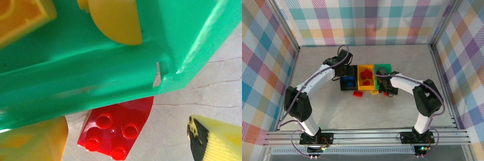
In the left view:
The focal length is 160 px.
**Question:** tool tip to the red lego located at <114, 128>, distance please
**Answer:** Around 0.8 centimeters.

